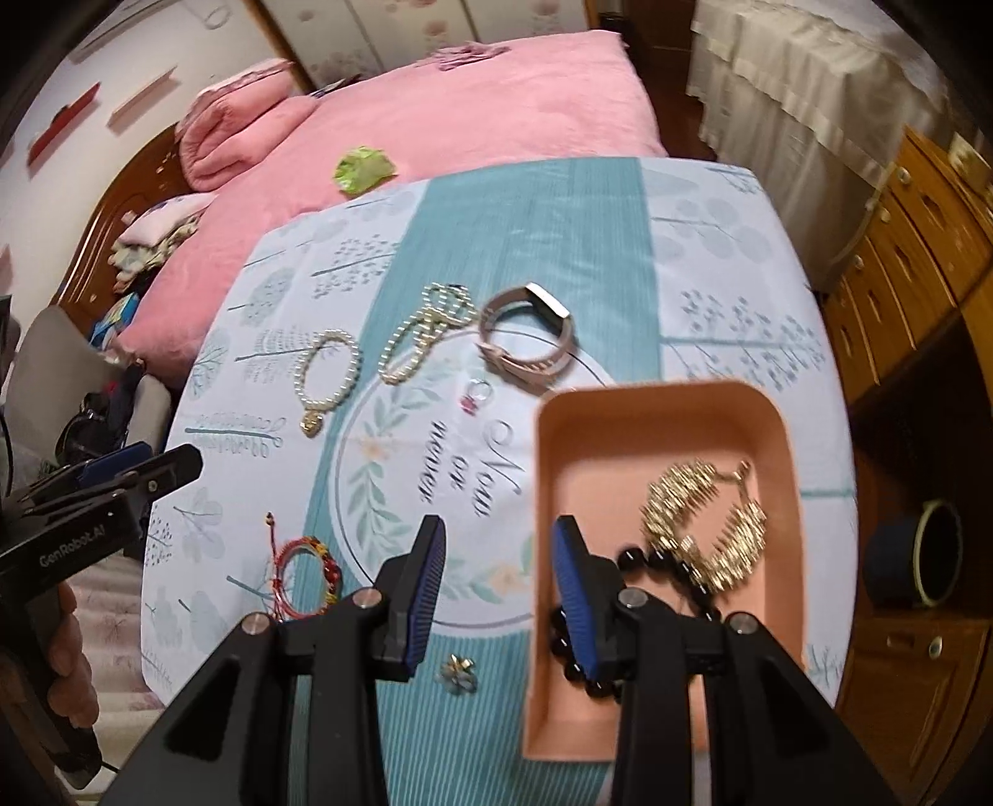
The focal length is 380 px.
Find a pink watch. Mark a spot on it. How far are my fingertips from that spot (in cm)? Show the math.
Where the fingertips would meet: at (500, 531), depth ≈ 12.9 cm
Pink watch: at (532, 371), depth ≈ 22.6 cm
Forward = object depth - fingertip depth = 22.6 - 12.9 = 9.7 cm
Right of the fingertips ≈ 2.0 cm
Down from the fingertips ≈ -7.0 cm
Total distance = √(forward² + right² + down²) = √(9.7² + 2.0² + (-7.0)²) = 12.1 cm
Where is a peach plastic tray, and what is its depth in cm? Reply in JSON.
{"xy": [605, 443], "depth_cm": 20.9}
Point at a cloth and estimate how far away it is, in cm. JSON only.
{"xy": [712, 297], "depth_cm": 23.0}
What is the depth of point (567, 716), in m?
0.161
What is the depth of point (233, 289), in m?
0.413
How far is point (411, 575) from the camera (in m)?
0.085
